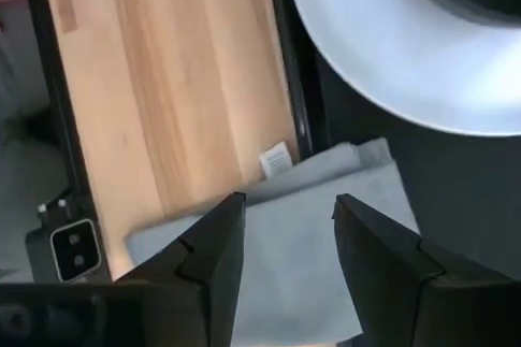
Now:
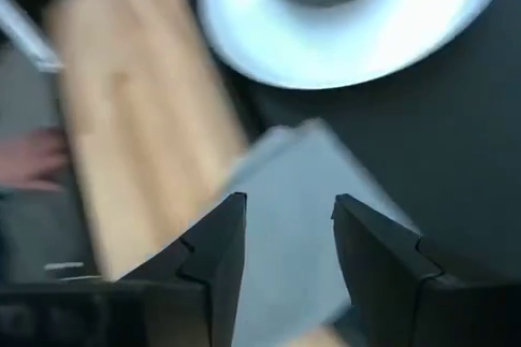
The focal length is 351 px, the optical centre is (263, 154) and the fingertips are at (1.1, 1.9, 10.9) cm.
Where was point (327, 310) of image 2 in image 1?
[343, 330]
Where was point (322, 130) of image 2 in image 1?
[385, 159]
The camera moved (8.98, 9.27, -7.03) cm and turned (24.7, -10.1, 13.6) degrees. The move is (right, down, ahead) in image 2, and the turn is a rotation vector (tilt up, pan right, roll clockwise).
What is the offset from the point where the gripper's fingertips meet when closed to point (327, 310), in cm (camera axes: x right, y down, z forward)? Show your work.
Match in image 1: (343, 330)
Lens distortion: small
Corrected for the turn = (343, 330) rotated by (-24.7, 10.1, -13.6) degrees = (550, 571)
Shift in y = 571 - 310 = 261 px
Pixels from centre = 571 - 154 = 417 px
Depth = (focal length × move down - pixels from centre × move ahead) / shift = (351 × 9.27 - 417 × (-7.03)) / 261 = (3253.77 - (-2931.51)) / 261 = 6185.28 / 261 = 23.7 cm
Right of the camera = (x - centre x) × depth / focal length = (327 - 263) × 23.7 / 351 = 4.3 cm
Down from the camera = (y - centre y) × depth / focal length = (310 - 154) × 23.7 / 351 = 10.5 cm
From the fingertips = (right, down, depth) - fingertips = (4.3, 10.5, 23.7) - (1.1, 1.9, 10.9) = (3.2, 8.6, 12.8) cm
Between the fingers? no
